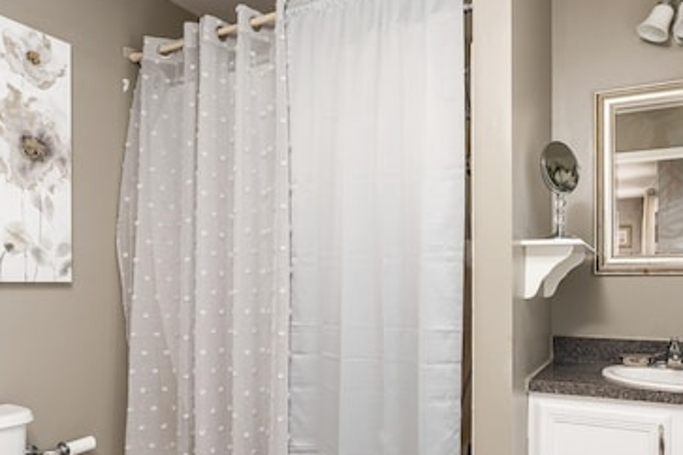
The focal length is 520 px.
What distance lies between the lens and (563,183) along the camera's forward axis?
200 cm

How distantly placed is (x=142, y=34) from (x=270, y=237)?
4.14 feet

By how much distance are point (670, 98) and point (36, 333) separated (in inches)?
109

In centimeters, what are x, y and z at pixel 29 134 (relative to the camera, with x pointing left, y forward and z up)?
(117, 209, 34)

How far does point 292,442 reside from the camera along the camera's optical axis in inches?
75.9

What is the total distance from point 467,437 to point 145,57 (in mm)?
2107

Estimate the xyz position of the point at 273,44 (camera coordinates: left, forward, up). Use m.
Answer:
(0.26, 2.18, 0.71)

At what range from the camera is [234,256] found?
209 centimetres

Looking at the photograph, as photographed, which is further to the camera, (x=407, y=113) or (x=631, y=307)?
(x=631, y=307)

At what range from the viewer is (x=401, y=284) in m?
1.80

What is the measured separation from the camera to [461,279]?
1.70 m

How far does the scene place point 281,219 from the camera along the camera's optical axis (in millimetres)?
2006

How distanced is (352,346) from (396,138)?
2.48ft

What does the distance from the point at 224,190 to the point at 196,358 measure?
692mm

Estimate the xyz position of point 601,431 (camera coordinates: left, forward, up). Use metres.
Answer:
(-0.91, 1.70, -0.71)

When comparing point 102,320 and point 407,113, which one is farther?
point 102,320

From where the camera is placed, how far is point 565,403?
1766 mm

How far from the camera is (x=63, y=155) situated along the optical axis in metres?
2.21

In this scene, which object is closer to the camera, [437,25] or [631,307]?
[437,25]

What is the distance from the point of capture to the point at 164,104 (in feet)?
7.90

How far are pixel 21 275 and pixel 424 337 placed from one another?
1.51 metres
